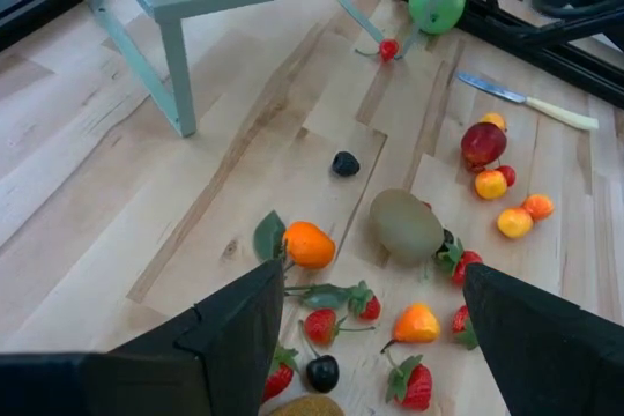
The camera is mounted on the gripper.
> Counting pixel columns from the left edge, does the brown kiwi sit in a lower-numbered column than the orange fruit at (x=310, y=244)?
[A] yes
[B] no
B
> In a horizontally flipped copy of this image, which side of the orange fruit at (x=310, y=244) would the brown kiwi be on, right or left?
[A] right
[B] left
B
